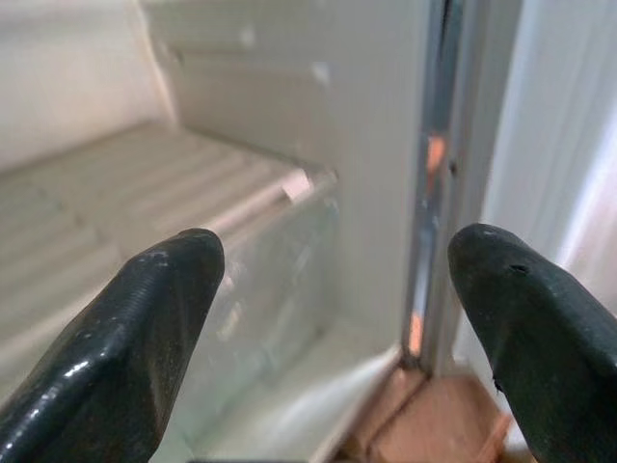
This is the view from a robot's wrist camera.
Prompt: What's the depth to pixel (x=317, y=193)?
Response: ~393 millimeters

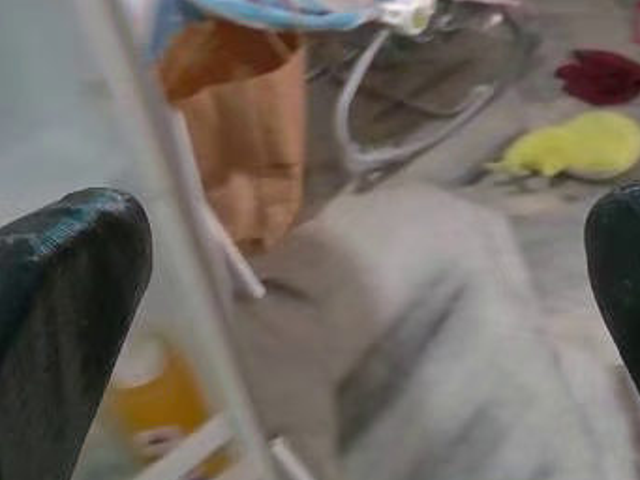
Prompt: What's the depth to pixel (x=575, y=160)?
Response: ~1336 millimeters

